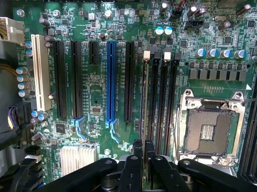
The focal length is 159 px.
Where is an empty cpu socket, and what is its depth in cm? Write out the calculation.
Pixel: (208, 128)
Endpoints: (186, 130), (227, 134)
Span in the image = sqrt((227 - 186)^2 + (134 - 130)^2) = 41 px
Physical span: about 4.8 cm
Depth = focal length * physical span / span in the image = 159 * 4.8 / 41 = 18.6 cm
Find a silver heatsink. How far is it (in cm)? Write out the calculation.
Pixel: (78, 158)
Endpoints: (61, 160), (97, 157)
Span in the image = sqrt((97 - 61)^2 + (160 - 157)^2) = 36 px
Physical span: about 4.6 cm
Depth = focal length * physical span / span in the image = 159 * 4.6 / 36 = 20.3 cm
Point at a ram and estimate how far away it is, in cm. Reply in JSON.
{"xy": [144, 100], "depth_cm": 18.4}
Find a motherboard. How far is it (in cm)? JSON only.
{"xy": [96, 103], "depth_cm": 19.2}
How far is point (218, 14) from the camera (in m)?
0.162
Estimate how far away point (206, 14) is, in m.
0.163
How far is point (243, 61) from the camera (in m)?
0.169
